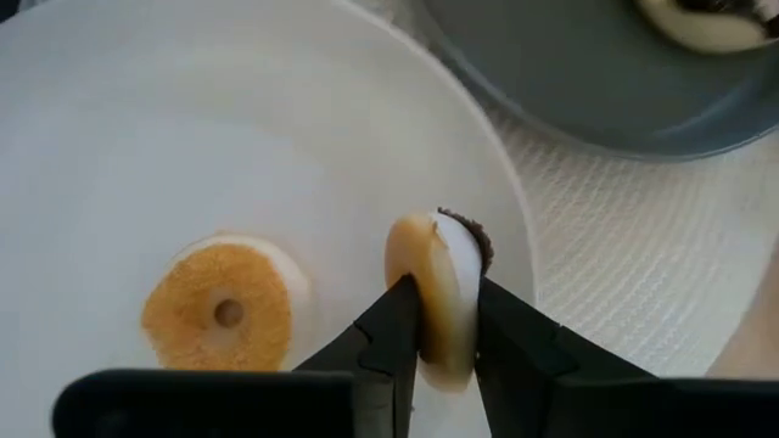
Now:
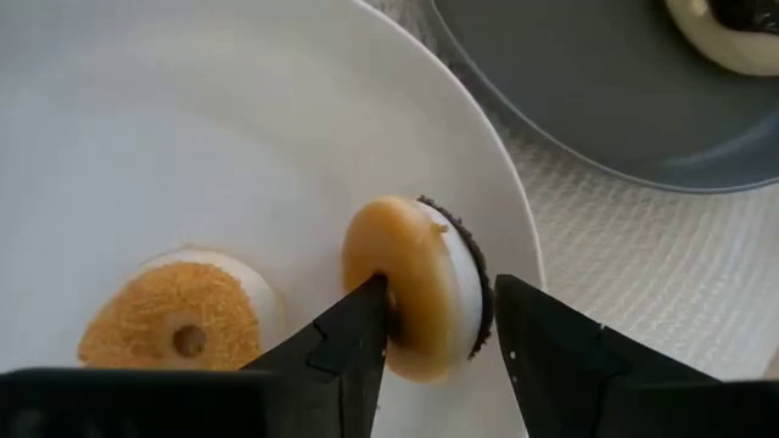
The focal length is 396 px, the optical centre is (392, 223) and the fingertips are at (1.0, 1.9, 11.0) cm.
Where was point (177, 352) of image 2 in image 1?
[217, 323]
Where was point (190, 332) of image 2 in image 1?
[228, 305]
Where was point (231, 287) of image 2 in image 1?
[264, 265]
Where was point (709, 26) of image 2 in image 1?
[672, 8]
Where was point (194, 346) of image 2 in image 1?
[231, 317]
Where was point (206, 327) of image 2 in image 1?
[243, 300]
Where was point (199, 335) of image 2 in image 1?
[236, 307]
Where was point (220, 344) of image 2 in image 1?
[258, 313]
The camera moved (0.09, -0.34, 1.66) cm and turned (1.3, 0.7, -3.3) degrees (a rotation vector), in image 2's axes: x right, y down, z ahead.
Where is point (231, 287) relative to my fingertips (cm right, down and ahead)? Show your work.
Match in image 1: (264, 265)
Lens distortion: small
With the camera's turn undone = (264, 265) rotated by (-1.3, -0.7, 3.3) degrees = (256, 267)
Parallax in x = 256 - 231 = 25 px
Pixels from centre = 256 - 392 = -136 px
Depth = (focal length × move right - pixels from centre × move ahead) / parallax = (396 × 0.09 - (-136) × 1.66) / 25 = (35.64 - (-225.76)) / 25 = 261.4 / 25 = 10.5 cm
Right of the camera = (x - centre x) × depth / focal length = (231 - 392) × 10.5 / 396 = -4.3 cm
Down from the camera = (y - centre y) × depth / focal length = (287 - 223) × 10.5 / 396 = 1.7 cm
From the fingertips = (right, down, depth) - fingertips = (-4.3, 1.7, 10.5) - (1.0, 1.9, 11.0) = (-5.3, -0.2, -0.5) cm
Would the fingertips close on that exact spot? no
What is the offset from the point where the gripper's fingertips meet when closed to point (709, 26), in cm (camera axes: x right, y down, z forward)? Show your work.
Match in image 1: (672, 8)
Lens distortion: small
With the camera's turn undone = (672, 8) rotated by (-1.3, -0.7, 3.3) degrees = (673, 37)
Parallax in x = 673 - 709 = -36 px
Pixels from centre = 673 - 392 = 281 px
Depth = (focal length × move right - pixels from centre × move ahead) / parallax = (396 × 0.09 - 281 × 1.66) / (-36) = (35.64 - 466.46) / (-36) = -430.82 / (-36) = 12.0 cm
Right of the camera = (x - centre x) × depth / focal length = (709 - 392) × 12.0 / 396 = 9.6 cm
Down from the camera = (y - centre y) × depth / focal length = (26 - 223) × 12.0 / 396 = -6.0 cm
From the fingertips = (right, down, depth) - fingertips = (9.6, -6.0, 12.0) - (1.0, 1.9, 11.0) = (8.6, -7.9, 1.0) cm
Would the fingertips close on that exact spot? no
